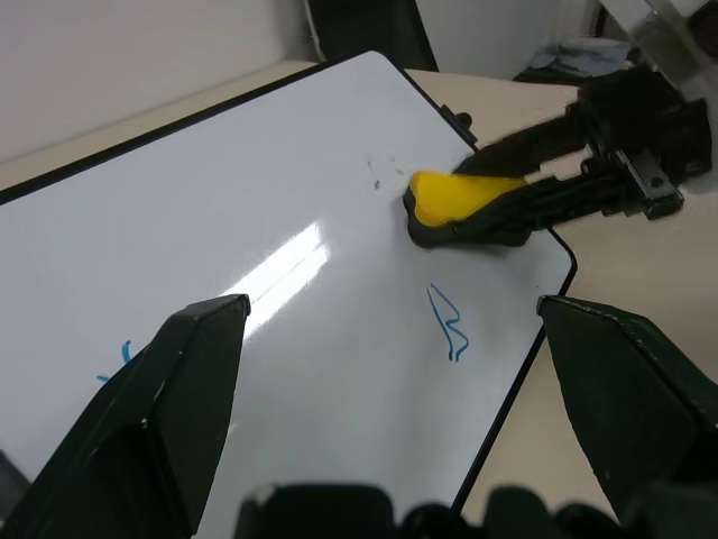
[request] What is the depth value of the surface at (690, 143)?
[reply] The depth is 177 mm.
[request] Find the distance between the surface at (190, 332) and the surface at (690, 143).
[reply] It's about 202 mm.
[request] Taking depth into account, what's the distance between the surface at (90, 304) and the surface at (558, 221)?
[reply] About 192 mm apart.
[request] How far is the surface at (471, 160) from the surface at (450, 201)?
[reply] About 30 mm, straight-line.
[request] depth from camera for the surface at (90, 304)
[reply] Somewhere near 145 mm.
